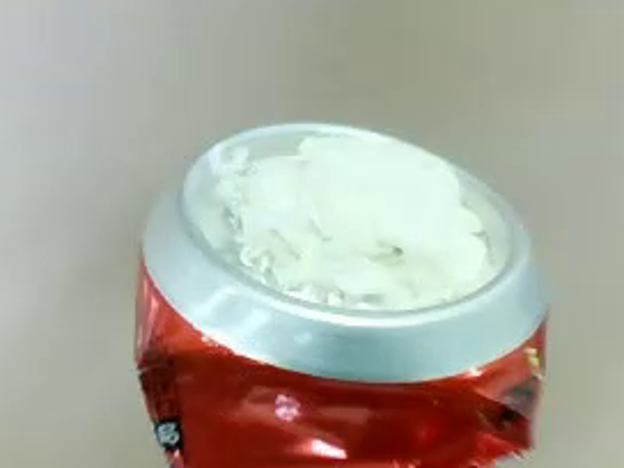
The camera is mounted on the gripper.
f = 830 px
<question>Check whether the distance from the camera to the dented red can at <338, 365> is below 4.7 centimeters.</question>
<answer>No.</answer>
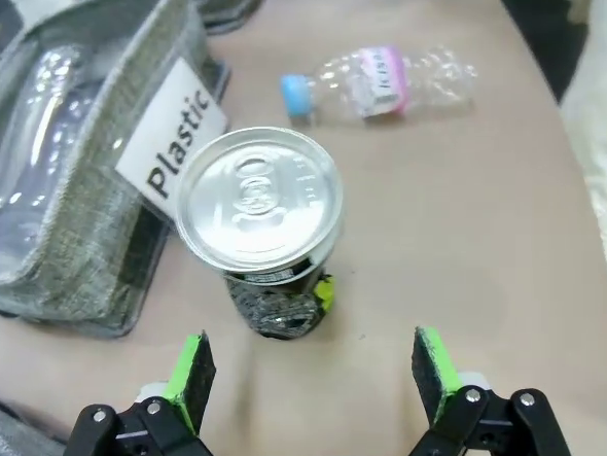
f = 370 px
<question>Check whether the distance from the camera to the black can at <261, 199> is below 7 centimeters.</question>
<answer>No.</answer>
